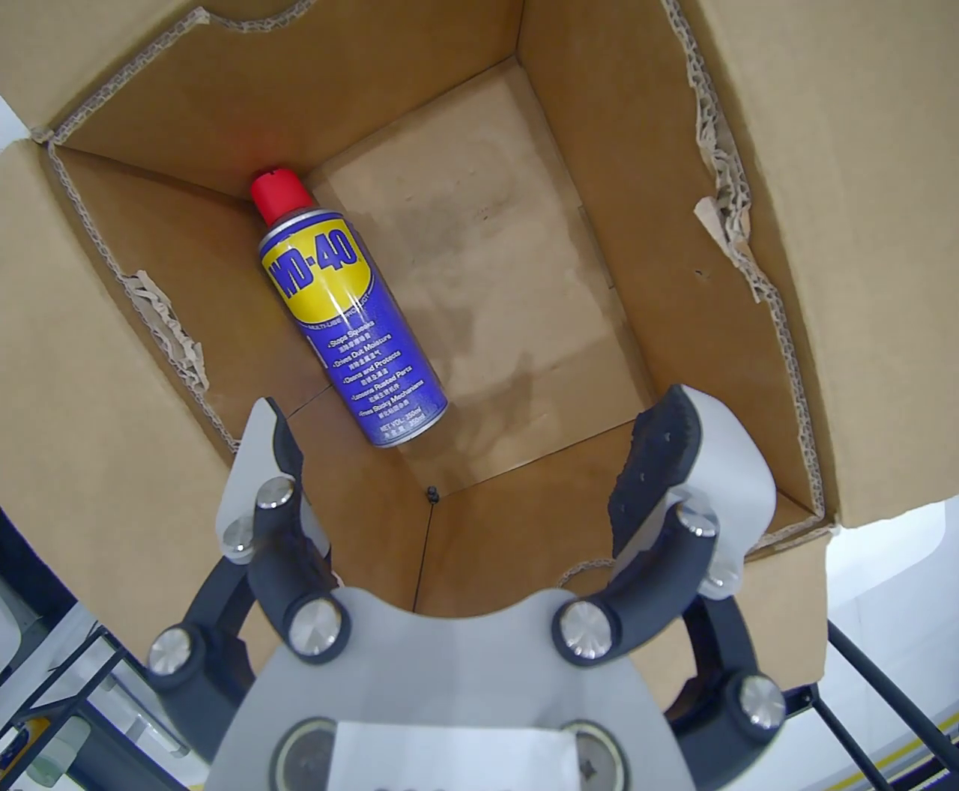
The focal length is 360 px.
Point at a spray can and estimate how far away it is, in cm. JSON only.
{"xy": [348, 316], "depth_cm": 22.4}
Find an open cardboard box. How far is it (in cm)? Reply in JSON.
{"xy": [151, 421], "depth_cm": 14.5}
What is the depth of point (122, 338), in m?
0.136
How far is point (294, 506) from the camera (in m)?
0.081
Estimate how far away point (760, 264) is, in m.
0.134
